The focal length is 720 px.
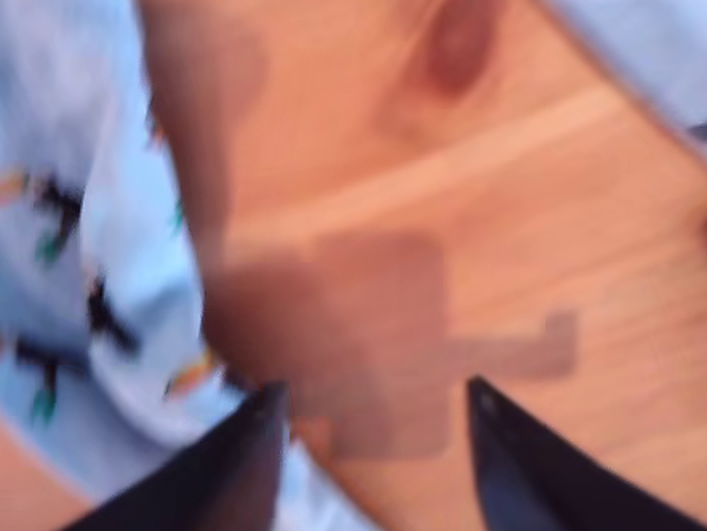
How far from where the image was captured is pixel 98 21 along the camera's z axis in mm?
138

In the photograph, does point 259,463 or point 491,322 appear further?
point 491,322

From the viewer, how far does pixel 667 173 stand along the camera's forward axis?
15.7cm

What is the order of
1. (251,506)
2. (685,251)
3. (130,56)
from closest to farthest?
(251,506) → (130,56) → (685,251)

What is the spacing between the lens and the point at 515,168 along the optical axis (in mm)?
158

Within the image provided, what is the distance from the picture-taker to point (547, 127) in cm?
15.5

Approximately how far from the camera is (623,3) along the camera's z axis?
14.0 cm

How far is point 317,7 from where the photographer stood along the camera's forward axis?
0.487 feet

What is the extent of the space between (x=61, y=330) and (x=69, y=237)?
0.023 metres

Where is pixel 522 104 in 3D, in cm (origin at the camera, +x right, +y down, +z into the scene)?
(3.6, -3.4, 15.3)

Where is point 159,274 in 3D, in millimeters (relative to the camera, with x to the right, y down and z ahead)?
(-41, 2, 152)

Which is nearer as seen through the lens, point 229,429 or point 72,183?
point 229,429

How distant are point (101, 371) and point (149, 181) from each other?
4.7 centimetres

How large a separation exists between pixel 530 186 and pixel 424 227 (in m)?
0.025

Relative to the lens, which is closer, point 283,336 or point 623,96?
point 623,96

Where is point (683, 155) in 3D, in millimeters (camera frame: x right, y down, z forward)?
(71, -23, 155)

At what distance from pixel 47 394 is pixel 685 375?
149 mm

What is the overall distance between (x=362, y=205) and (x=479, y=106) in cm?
3.4

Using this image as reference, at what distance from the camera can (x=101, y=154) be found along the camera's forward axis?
0.141 meters

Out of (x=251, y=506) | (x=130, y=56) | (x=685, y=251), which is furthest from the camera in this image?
(x=685, y=251)

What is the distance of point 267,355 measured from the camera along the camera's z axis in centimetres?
18.0

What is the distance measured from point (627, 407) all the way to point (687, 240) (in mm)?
44

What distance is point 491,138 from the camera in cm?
15.6
